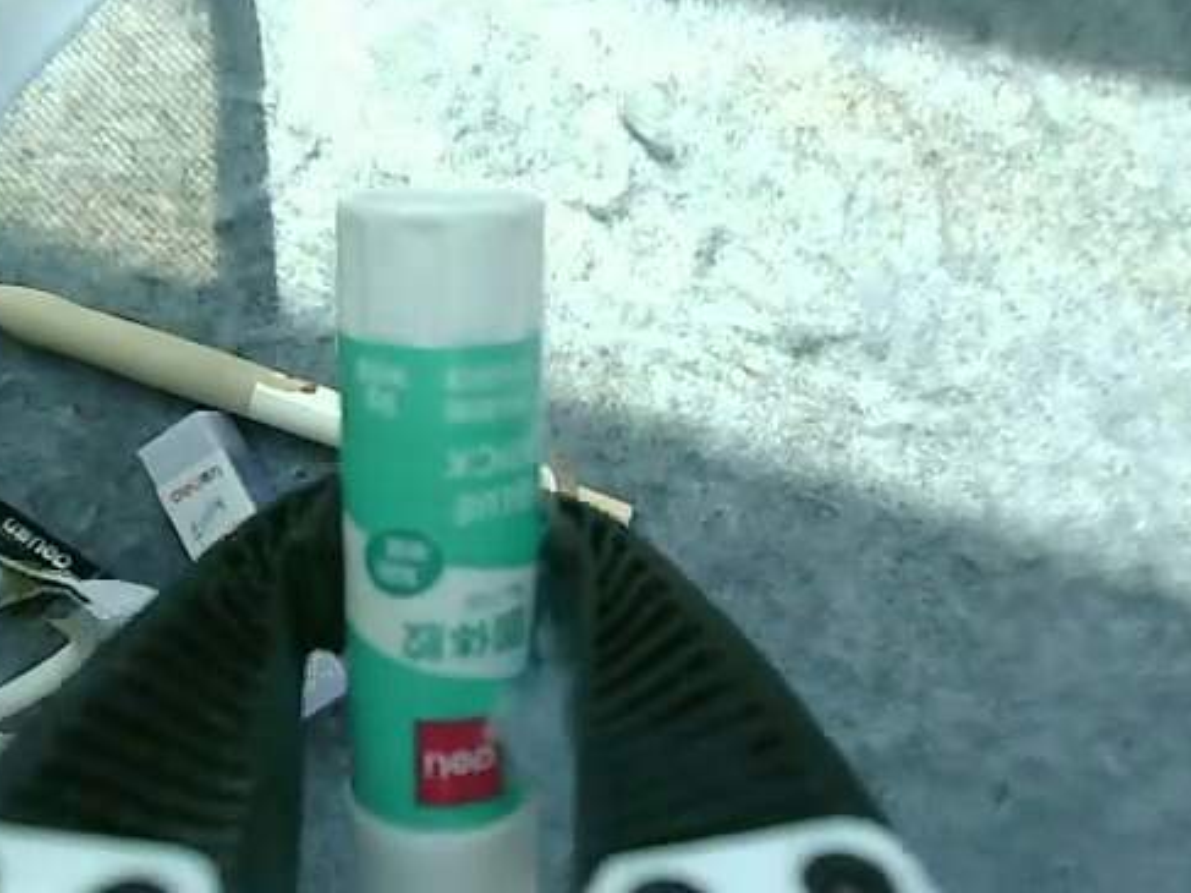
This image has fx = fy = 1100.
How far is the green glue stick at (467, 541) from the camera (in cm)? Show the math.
Physical span ≈ 2.0 cm
Edge pixels: (343, 541), (539, 541)
Apparent span = 539 − 343 = 196 px
Distance = focal length × physical span ÷ apparent span = 1100 × 2.0 ÷ 196 = 11.2 cm
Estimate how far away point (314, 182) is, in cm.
23.3
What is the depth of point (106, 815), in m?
0.079
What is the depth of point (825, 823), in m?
0.079
